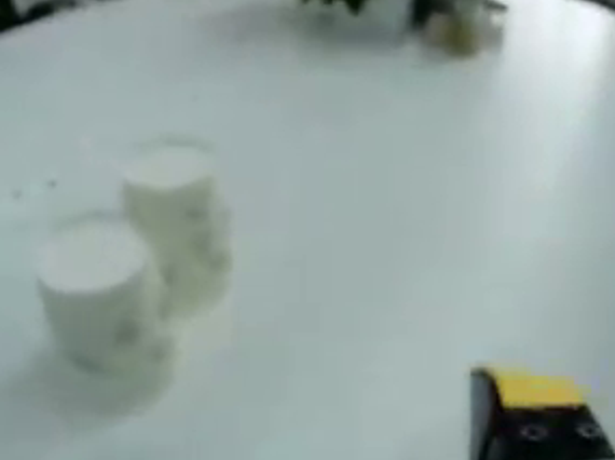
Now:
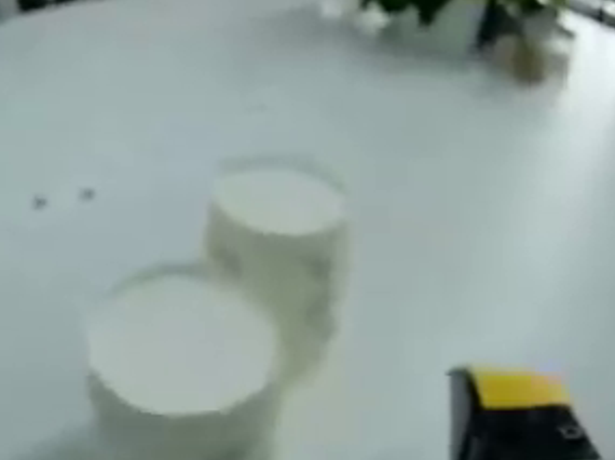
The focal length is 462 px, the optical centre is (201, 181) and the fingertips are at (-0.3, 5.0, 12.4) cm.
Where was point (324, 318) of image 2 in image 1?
[211, 253]
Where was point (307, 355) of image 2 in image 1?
[206, 284]
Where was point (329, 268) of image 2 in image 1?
[205, 213]
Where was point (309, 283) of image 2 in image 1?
[193, 224]
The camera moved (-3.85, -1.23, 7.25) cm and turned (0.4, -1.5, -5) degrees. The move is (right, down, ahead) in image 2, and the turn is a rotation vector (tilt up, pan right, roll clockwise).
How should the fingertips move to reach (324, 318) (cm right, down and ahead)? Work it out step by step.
In image 1: (211, 253)
Lens distortion: small
With the camera's turn undone = (211, 253) rotated by (-0.4, 1.5, 5) degrees = (217, 257)
Parallax in x = 217 - 324 = -107 px
Pixels from centre = 217 - 201 = 16 px
Depth = (focal length * move right - pixels from centre * move ahead) / parallax = (462 * (-3.85) - 16 * 7.25) / (-107) = (-1778.7 - 116) / (-107) = -1894.7 / (-107) = 17.7 cm
Right of the camera ~ 5.0 cm
Down from the camera ~ 5.6 cm
Offset = (right, down, depth) - fingertips = (5.0, 5.6, 17.7) - (-0.3, 5.0, 12.4) = (5.3, 0.6, 5.3) cm
Would the fingertips close on that exact spot? no
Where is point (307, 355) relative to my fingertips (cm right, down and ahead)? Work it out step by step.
In image 1: (206, 284)
Lens distortion: too large to triangulate
Depth ~ 18.3 cm
Right of the camera ~ 4.5 cm
Down from the camera ~ 7.4 cm
Offset = (right, down, depth) - fingertips = (4.5, 7.4, 18.3) - (-0.3, 5.0, 12.4) = (4.8, 2.4, 5.9) cm
Would the fingertips close on that exact spot? no
